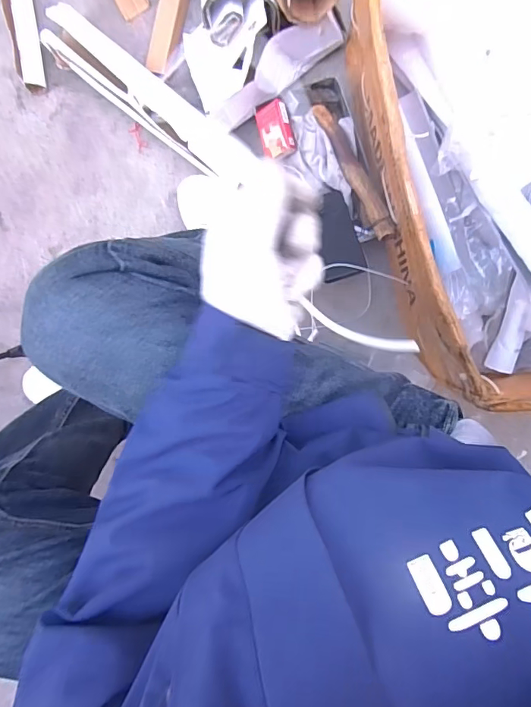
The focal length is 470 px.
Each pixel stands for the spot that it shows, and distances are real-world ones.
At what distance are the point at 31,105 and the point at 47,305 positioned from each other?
70.7cm

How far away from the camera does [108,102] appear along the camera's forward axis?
840 mm

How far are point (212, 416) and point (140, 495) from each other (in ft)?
0.25

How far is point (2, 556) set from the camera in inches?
17.38

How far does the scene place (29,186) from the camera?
0.90 metres

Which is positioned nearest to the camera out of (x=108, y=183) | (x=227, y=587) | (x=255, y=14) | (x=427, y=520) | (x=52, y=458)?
(x=427, y=520)

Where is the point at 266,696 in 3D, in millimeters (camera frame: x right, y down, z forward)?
(1, 147, 212)

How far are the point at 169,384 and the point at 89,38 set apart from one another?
2.534 ft

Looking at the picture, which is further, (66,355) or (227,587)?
(66,355)

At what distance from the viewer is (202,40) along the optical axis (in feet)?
2.46

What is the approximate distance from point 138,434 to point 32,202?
2.428 feet

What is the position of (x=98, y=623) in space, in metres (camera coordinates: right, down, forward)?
(-0.109, 0.177, 0.327)

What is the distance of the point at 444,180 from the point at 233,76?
0.38 metres

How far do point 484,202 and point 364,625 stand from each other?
565 millimetres

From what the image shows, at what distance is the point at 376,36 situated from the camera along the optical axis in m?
0.52

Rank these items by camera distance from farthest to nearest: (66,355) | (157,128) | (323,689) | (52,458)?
(157,128) → (52,458) → (66,355) → (323,689)

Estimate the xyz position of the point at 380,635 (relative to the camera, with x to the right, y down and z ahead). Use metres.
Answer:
(0.052, 0.125, 0.214)

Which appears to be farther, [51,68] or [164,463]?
[51,68]

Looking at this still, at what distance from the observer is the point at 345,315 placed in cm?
83.9

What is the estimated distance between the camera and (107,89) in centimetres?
81.0

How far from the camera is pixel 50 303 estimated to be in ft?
1.23

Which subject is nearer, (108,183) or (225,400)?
(225,400)

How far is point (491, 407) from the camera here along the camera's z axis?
54.6 cm
